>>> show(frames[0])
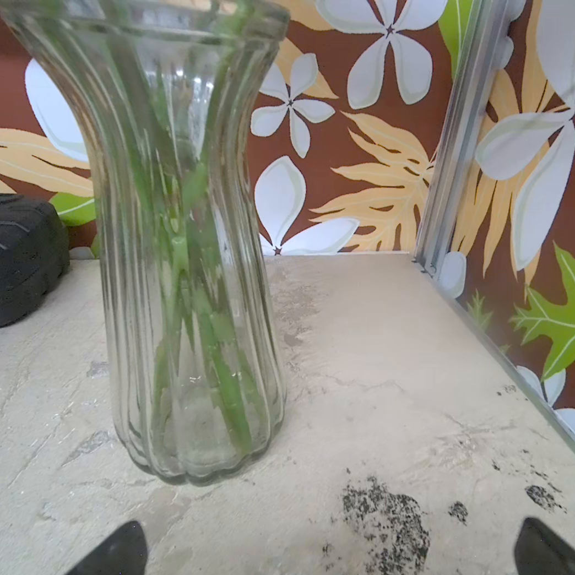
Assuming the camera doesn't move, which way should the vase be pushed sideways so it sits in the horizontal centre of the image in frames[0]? right
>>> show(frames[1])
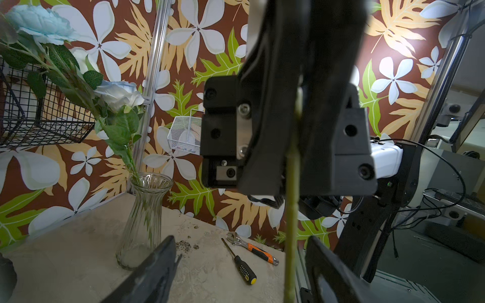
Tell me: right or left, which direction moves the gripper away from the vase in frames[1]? right
